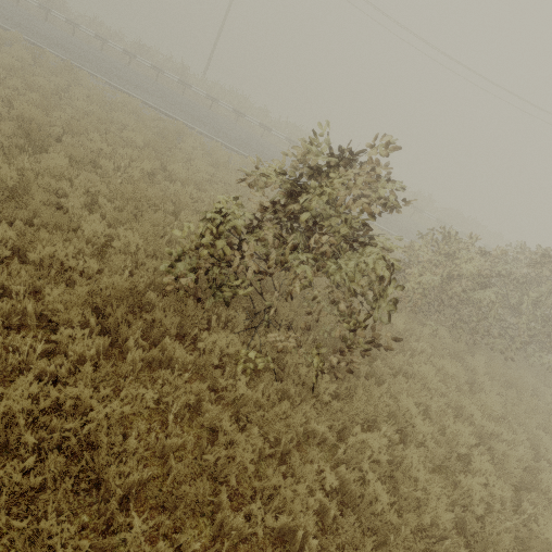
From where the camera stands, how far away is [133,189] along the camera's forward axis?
835 cm

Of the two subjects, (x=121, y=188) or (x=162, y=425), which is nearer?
(x=162, y=425)

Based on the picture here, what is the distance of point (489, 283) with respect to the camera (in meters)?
9.88

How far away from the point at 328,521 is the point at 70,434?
3.09m

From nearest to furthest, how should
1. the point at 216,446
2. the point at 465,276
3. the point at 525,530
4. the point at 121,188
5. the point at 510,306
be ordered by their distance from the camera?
1. the point at 216,446
2. the point at 525,530
3. the point at 121,188
4. the point at 465,276
5. the point at 510,306

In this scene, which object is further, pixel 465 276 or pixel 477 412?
pixel 465 276

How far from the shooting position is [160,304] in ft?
18.1

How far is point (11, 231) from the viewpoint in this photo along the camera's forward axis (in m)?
5.19

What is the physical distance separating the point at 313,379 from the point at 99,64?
21056mm

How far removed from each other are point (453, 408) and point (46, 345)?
7.36 m

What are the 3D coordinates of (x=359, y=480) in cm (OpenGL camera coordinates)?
(118, -292, -499)

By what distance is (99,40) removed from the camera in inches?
973

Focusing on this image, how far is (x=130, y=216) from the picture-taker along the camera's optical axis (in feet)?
23.3

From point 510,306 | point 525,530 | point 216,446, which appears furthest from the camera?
point 510,306

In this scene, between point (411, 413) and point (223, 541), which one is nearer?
point (223, 541)

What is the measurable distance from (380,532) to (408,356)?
4500 mm

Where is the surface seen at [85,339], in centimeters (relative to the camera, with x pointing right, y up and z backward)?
(-241, -80, -440)

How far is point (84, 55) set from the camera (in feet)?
60.8

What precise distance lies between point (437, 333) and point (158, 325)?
764 cm
